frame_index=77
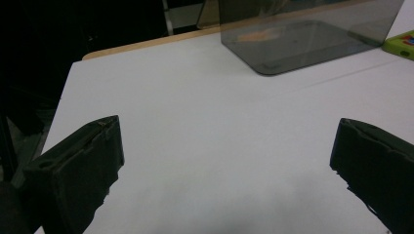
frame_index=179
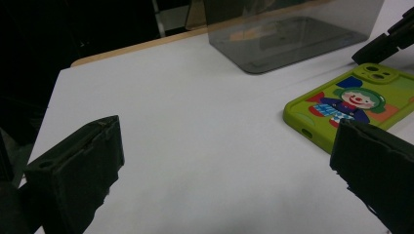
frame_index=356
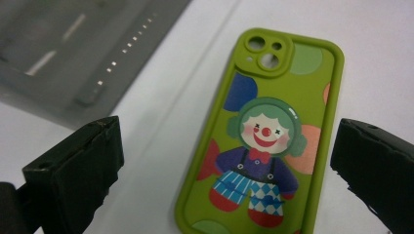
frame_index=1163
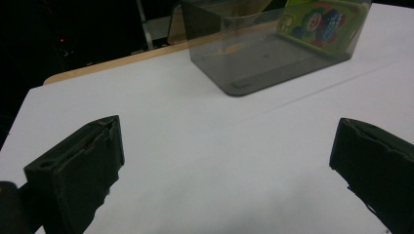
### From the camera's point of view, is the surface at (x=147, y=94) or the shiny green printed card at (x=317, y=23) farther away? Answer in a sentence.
The surface at (x=147, y=94) is the more distant one.

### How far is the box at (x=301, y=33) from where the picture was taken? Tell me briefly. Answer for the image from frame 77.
10.5 inches or so.

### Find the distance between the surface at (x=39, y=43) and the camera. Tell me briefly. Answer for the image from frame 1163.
44.2 inches, roughly.

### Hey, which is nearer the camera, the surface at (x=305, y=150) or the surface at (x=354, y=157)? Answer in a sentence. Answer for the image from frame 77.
The surface at (x=354, y=157) is closest.

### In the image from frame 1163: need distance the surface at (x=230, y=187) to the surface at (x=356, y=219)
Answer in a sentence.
It comes to 3.6 inches.

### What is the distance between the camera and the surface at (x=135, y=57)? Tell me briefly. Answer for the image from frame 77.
Close to 15.1 inches.

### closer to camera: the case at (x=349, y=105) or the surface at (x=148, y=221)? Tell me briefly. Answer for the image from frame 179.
The surface at (x=148, y=221).

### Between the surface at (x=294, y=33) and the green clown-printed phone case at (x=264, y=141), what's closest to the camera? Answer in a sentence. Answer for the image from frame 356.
I'd say the green clown-printed phone case at (x=264, y=141).

